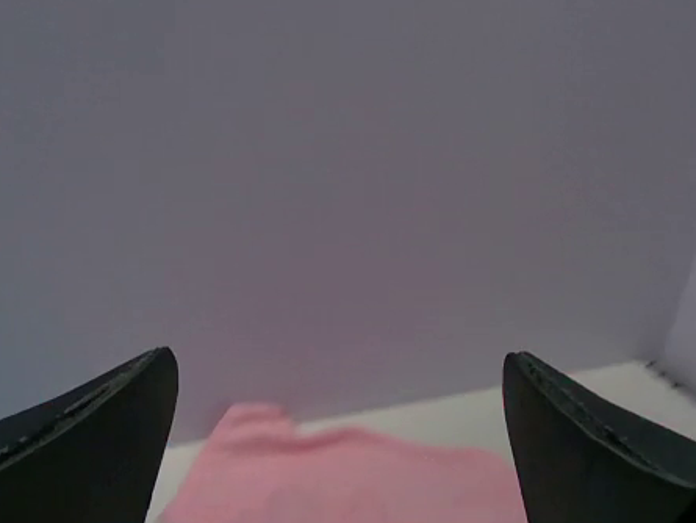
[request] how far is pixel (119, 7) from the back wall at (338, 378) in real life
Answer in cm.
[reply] about 47 cm
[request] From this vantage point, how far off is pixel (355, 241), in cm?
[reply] about 68 cm
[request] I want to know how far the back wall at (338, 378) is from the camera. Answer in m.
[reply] about 0.76 m
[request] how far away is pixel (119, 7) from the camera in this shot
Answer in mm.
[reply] about 492 mm
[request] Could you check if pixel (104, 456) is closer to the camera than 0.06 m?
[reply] no
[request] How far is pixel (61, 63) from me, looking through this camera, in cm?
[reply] about 49 cm
